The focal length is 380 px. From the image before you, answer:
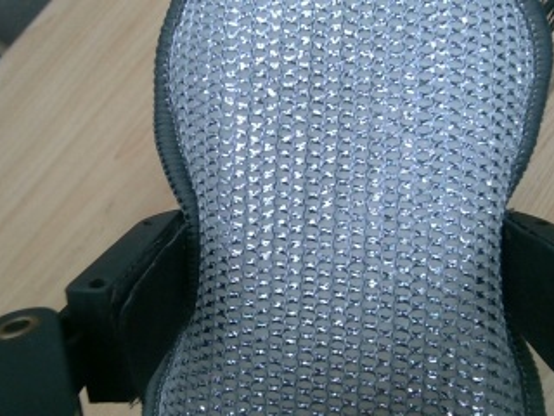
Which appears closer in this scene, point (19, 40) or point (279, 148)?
point (279, 148)

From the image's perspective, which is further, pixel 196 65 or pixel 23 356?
pixel 196 65

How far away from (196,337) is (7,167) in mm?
330

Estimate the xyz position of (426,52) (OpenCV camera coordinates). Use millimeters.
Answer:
(32, -33, 78)

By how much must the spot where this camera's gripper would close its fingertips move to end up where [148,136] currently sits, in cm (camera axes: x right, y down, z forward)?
(-11.4, -6.3, 18.1)

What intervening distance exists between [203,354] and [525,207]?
19.6 cm

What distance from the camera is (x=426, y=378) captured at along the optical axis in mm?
78

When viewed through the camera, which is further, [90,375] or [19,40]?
[19,40]

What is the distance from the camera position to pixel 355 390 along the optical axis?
79mm

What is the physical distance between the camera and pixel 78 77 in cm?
33.4

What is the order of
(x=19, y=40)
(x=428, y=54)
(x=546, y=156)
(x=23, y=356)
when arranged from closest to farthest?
(x=23, y=356) < (x=428, y=54) < (x=546, y=156) < (x=19, y=40)

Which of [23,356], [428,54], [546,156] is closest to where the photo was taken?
[23,356]

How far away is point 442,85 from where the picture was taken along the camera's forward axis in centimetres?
7.8

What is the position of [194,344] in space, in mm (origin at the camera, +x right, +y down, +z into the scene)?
(-18, 31, 86)

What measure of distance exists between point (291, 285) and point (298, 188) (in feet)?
0.068

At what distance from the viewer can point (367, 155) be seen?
0.260ft

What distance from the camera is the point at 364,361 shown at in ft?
0.259

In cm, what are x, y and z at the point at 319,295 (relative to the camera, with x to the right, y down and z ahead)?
(0.9, 1.9, 8.0)

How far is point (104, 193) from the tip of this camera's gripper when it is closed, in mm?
232

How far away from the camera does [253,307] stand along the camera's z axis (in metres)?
0.081

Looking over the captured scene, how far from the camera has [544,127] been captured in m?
0.207

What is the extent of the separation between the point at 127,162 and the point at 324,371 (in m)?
0.257

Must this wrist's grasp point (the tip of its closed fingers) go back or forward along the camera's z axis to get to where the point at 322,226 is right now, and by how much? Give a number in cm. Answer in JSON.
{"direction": "back", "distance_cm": 3.3}

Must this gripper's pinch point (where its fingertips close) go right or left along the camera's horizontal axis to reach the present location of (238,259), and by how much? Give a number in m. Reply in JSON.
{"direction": "left", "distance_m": 0.024}

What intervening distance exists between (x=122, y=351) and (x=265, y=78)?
0.058 metres

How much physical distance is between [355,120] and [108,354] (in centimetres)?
6.4

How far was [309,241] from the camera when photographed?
8.0 centimetres
